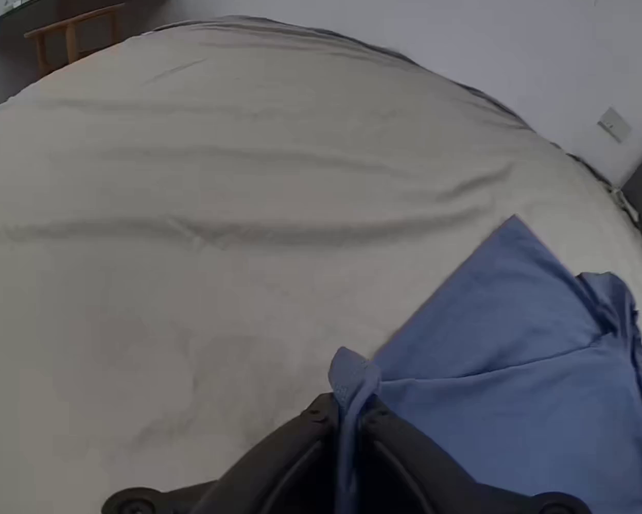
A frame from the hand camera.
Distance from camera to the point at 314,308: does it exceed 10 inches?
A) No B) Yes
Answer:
A)
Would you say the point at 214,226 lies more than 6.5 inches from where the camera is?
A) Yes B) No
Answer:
A)
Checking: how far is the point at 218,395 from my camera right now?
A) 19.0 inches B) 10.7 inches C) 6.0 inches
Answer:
C)
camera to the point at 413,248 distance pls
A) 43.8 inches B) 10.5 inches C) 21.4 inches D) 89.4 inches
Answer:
B)
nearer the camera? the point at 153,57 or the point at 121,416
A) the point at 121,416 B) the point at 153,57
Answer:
A)
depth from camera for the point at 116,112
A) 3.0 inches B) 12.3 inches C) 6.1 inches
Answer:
B)
